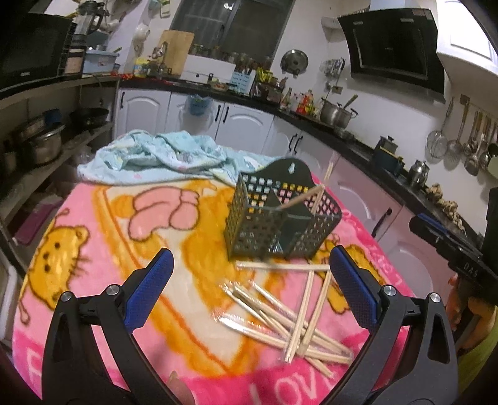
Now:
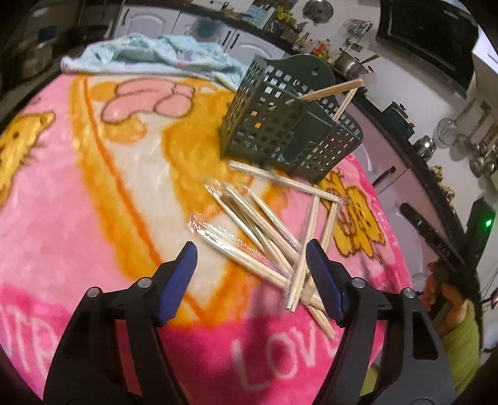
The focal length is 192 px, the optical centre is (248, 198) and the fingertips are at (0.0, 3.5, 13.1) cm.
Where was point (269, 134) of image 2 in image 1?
[262, 237]
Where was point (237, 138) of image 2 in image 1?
[239, 243]
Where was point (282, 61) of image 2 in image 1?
[261, 170]
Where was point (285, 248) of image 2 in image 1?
[283, 321]
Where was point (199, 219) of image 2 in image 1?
[218, 311]
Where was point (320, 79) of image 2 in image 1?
[297, 174]
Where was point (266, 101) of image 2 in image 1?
[253, 216]
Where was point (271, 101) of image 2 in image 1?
[257, 217]
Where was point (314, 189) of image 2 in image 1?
[308, 266]
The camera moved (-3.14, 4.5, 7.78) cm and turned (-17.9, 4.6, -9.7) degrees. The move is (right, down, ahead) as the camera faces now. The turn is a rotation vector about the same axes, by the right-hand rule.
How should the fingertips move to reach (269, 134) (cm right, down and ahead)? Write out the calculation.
Match in image 1: (262, 237)
Lens distortion: too large to triangulate
Depth by eye ~ 21.8 cm
Right of the camera ~ 2.4 cm
Down from the camera ~ -7.6 cm
From the fingertips = (right, down, depth) - fingertips = (2.4, -7.6, 21.8) - (0.0, 3.5, 13.1) = (2.4, -11.1, 8.7) cm
Is that point where the fingertips would close? no
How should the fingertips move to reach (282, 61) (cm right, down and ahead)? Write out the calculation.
Match in image 1: (261, 170)
Lens distortion: too large to triangulate
Depth by eye ~ 20.2 cm
Right of the camera ~ 4.4 cm
Down from the camera ~ -17.9 cm
From the fingertips = (right, down, depth) - fingertips = (4.4, -17.9, 20.2) - (0.0, 3.5, 13.1) = (4.4, -21.4, 7.1) cm
Is that point where the fingertips would close? no
